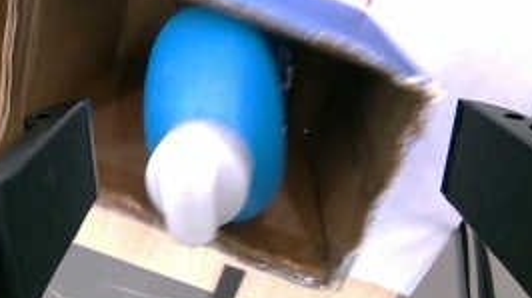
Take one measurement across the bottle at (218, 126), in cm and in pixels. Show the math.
Actual span ~ 5.2 cm
Endpoints: (145, 126), (285, 126)
Span in the image = 285 - 145 = 140 px
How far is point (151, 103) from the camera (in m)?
0.163
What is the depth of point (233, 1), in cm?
14.2
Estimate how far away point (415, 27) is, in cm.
29.3
